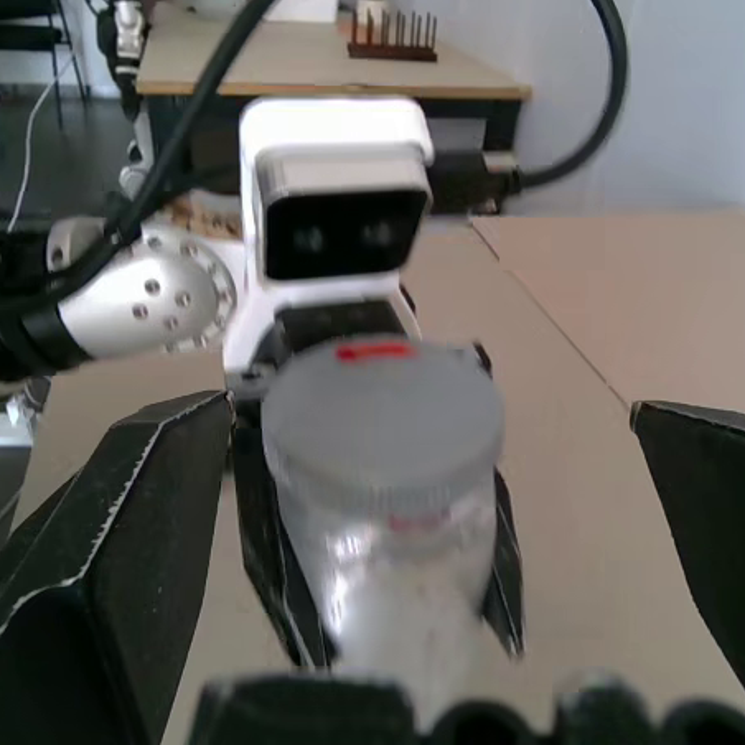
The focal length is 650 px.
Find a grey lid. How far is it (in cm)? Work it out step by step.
Pixel: (381, 424)
Edges: (262, 426), (503, 426)
Span in pixels = 503 - 262 = 241 px
Real span ≈ 4.5 cm
Depth = focal length * real span / span in pixels = 650 * 4.5 / 241 = 12.1 cm
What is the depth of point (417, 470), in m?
0.11
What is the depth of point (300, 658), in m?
0.13
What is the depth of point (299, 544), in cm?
12.7
